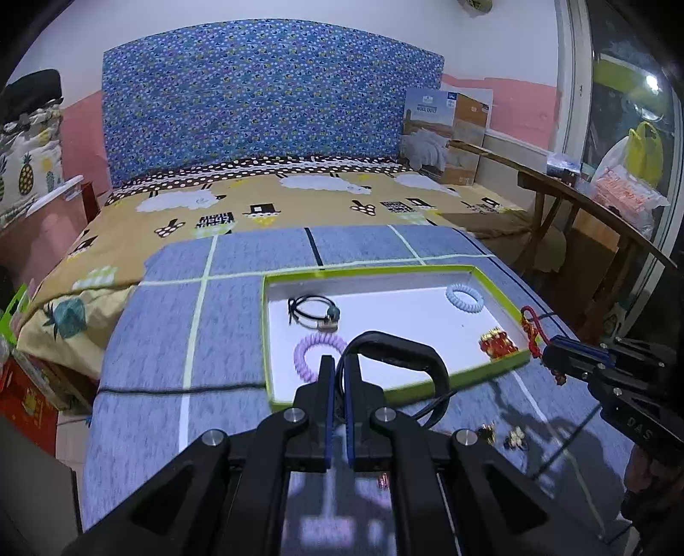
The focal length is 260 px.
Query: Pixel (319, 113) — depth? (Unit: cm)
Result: 115.9 cm.
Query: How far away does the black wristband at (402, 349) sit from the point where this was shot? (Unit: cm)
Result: 13.5 cm.
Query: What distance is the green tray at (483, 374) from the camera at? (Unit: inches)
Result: 8.3 in.
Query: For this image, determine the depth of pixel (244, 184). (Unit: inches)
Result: 35.2 in.
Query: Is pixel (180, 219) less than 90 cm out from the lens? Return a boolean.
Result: True
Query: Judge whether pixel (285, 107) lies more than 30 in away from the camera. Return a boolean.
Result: True
